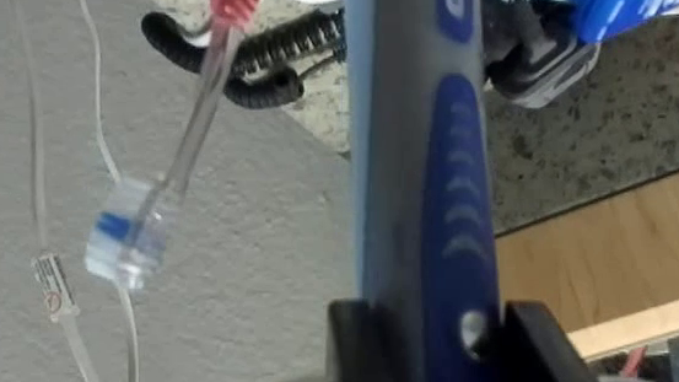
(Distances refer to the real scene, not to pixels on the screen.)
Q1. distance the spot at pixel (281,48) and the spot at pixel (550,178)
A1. 14.8 centimeters

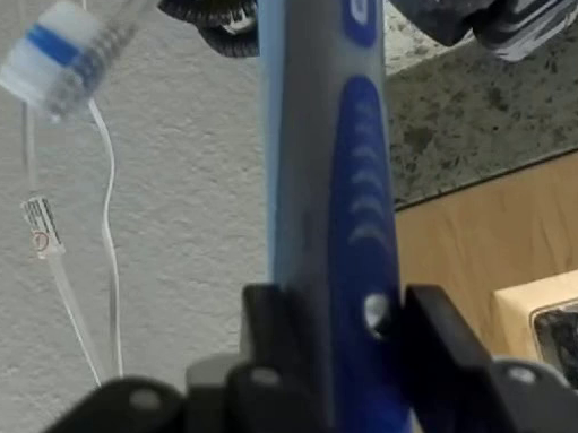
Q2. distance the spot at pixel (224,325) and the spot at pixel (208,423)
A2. 37.8 centimeters

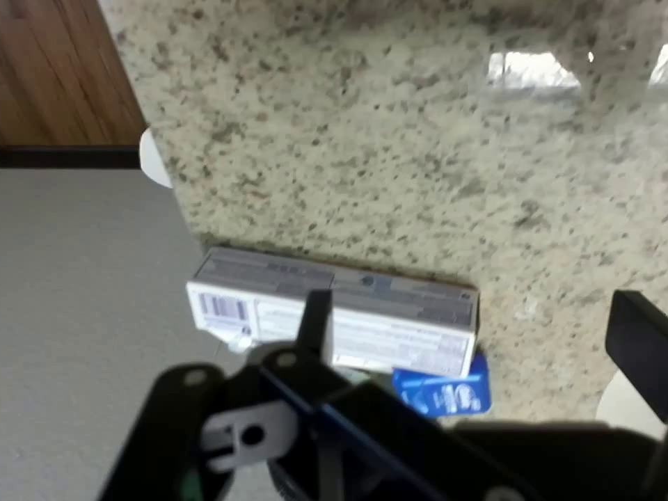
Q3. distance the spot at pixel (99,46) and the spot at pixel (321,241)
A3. 115.4 centimeters

